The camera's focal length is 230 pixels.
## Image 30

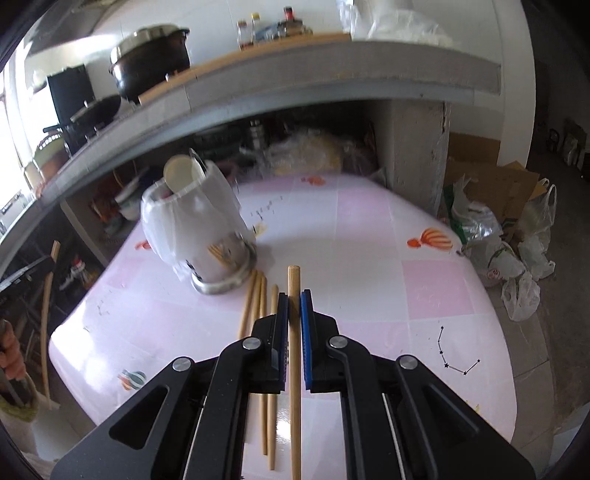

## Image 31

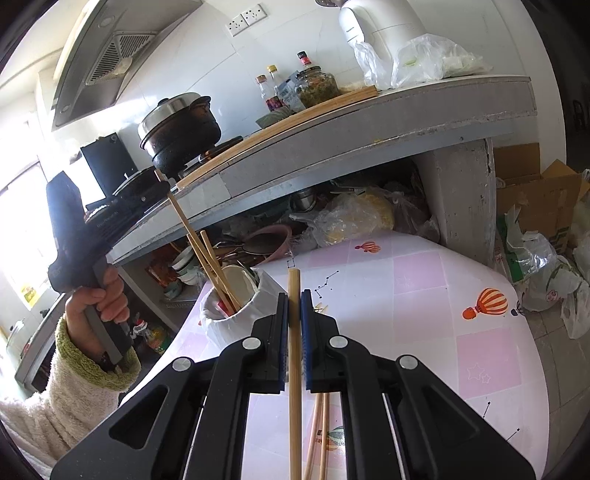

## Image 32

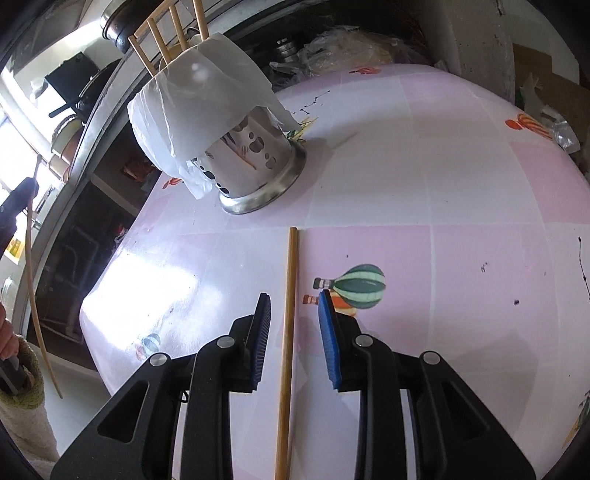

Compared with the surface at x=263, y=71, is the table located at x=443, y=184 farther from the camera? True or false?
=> false
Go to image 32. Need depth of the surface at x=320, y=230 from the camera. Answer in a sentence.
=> I'd say 17.7 cm.
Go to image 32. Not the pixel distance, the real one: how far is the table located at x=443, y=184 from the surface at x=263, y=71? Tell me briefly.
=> approx 80.7 cm
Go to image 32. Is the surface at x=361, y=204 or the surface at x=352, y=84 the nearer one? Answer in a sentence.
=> The surface at x=361, y=204 is the nearer one.
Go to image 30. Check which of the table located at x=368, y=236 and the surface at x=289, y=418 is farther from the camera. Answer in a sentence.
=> The table located at x=368, y=236 is the more distant one.
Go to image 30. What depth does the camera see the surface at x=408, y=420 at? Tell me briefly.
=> Looks like 4.7 cm.
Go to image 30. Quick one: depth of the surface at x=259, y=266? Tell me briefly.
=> Looks like 35.2 cm.
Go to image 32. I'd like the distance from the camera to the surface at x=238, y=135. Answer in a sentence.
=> The surface at x=238, y=135 sits about 17.6 cm away.
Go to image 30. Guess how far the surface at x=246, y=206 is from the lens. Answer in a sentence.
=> The camera is 48.7 cm from the surface at x=246, y=206.
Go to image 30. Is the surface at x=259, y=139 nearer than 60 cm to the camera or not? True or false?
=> false
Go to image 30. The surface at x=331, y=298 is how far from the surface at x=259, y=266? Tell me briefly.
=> Close to 12.8 cm.
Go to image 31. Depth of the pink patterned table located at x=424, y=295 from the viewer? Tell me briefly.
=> About 32.2 cm.
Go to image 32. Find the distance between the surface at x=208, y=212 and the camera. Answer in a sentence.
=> The depth is 27.2 cm.
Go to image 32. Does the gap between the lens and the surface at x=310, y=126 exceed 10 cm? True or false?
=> true
